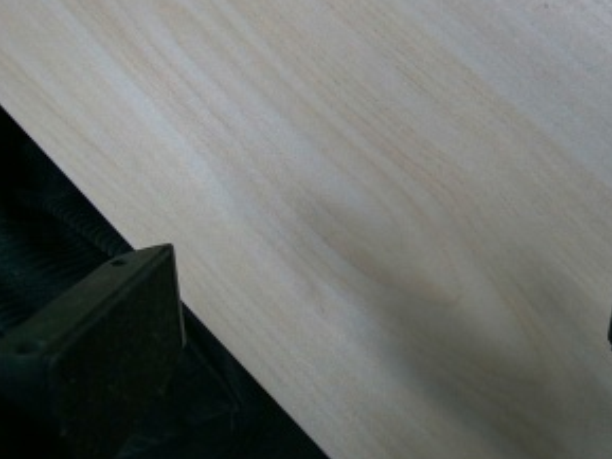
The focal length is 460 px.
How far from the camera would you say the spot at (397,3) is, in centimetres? 12.3 cm
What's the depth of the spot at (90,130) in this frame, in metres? 0.162 m
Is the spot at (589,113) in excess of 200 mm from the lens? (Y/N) N
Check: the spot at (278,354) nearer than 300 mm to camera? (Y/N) Y
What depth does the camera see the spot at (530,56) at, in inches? 4.4 in
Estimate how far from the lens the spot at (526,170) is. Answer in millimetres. 115 mm
